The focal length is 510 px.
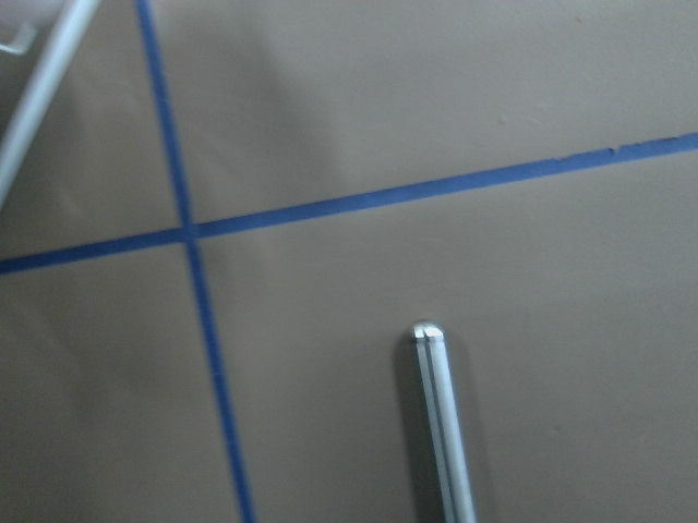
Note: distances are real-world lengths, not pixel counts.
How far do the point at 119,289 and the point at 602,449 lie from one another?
0.322m

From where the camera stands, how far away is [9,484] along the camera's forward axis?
0.351m

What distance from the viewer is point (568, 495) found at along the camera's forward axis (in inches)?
12.34

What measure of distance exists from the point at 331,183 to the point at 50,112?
0.625 feet

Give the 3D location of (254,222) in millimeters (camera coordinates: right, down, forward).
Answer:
(-60, -26, 322)

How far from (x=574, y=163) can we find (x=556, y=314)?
3.56 inches

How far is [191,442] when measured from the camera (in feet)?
1.099

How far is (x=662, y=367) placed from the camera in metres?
0.303

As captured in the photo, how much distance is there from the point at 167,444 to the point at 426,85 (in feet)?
0.933

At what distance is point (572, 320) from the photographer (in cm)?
30.7

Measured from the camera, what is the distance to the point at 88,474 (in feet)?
1.130

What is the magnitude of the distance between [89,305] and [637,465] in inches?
14.25

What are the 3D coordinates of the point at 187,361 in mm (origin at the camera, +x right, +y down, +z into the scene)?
(-106, 63, 332)

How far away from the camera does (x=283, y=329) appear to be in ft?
1.062

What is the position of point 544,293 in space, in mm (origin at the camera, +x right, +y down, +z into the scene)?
(118, 18, 307)

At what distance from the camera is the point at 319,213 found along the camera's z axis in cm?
31.8

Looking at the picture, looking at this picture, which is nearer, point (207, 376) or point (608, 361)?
point (608, 361)

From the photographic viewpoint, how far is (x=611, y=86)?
11.65 inches

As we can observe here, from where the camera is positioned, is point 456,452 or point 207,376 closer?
point 456,452

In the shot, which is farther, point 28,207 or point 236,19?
point 28,207

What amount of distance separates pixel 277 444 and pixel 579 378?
7.61 inches
